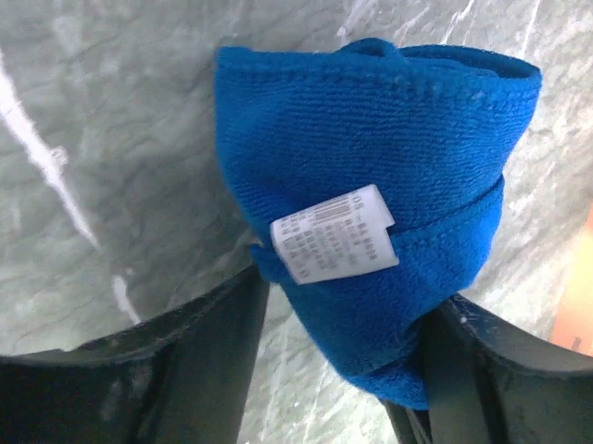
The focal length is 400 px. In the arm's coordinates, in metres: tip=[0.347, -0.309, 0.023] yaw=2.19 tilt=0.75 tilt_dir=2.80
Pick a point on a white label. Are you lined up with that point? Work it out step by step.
White label: pixel (330, 240)
Spot straight below the gripper: (309, 249)
Offset right in the image ≈ -0.024 m (measured parallel to the ground, though from here the point appears right of the landing spot)
Offset up in the image ≈ 0.037 m
Image right, in the arm's axes = (cos(yaw), sin(yaw)) = (cos(2.19), sin(2.19)) = (-0.580, 0.814)
Image up, in the arm's axes = (-sin(yaw), cos(yaw)) = (-0.814, -0.580)
Move = offset right · image right + offset up · image up = -0.024 · (-0.580, 0.814) + 0.037 · (-0.814, -0.580) = (-0.016, -0.041) m
Target = tip + move = (0.347, -0.309) + (-0.016, -0.041) = (0.331, -0.350) m
Length of the move = √((-0.016)² + (-0.041)²) = 0.044 m
Lined up (within 0.02 m)? 0.044 ≥ 0.02, so no
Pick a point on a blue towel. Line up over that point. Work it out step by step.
Blue towel: pixel (404, 119)
Spot straight below the gripper: (309, 249)
Offset right in the image ≈ -0.009 m (measured parallel to the ground, though from here the point appears right of the landing spot)
Offset up in the image ≈ 0.065 m
Image right, in the arm's axes = (cos(yaw), sin(yaw)) = (cos(2.19), sin(2.19)) = (-0.580, 0.814)
Image up, in the arm's axes = (-sin(yaw), cos(yaw)) = (-0.814, -0.580)
Move = offset right · image right + offset up · image up = -0.009 · (-0.580, 0.814) + 0.065 · (-0.814, -0.580) = (-0.048, -0.045) m
Target = tip + move = (0.347, -0.309) + (-0.048, -0.045) = (0.299, -0.354) m
Length of the move = √((-0.048)² + (-0.045)²) = 0.066 m
Lined up already (within 0.02 m)? 0.066 ≥ 0.02, so no
